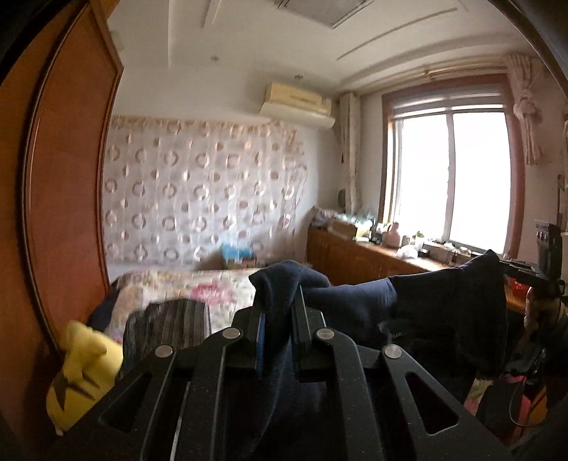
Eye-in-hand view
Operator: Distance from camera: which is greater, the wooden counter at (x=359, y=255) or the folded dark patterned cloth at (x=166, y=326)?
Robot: The wooden counter is the farther one.
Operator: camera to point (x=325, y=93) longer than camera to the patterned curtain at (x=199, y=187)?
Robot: yes
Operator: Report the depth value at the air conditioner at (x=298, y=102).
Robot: Depth: 2.08 meters.
